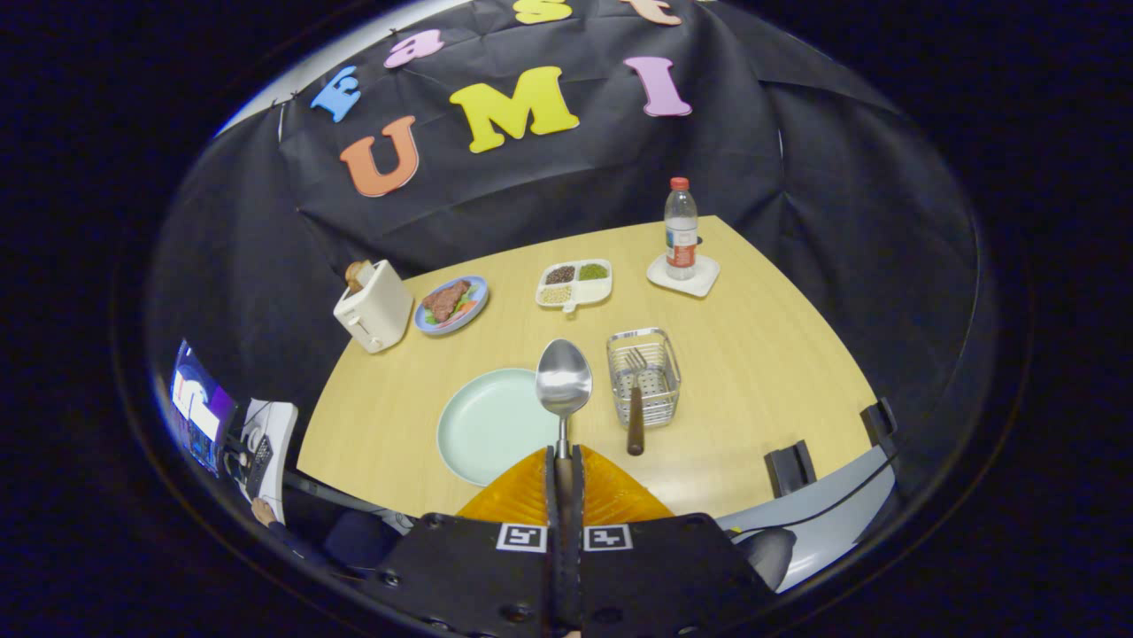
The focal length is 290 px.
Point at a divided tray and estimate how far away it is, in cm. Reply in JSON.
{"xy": [574, 283], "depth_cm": 58.4}
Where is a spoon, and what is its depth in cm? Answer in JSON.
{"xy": [564, 383], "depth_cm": 15.6}
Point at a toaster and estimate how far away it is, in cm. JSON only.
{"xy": [373, 305], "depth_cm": 49.5}
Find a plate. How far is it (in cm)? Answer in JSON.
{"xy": [487, 424], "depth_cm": 37.2}
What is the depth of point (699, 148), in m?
0.681
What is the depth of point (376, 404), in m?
0.441
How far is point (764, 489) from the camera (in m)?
0.214
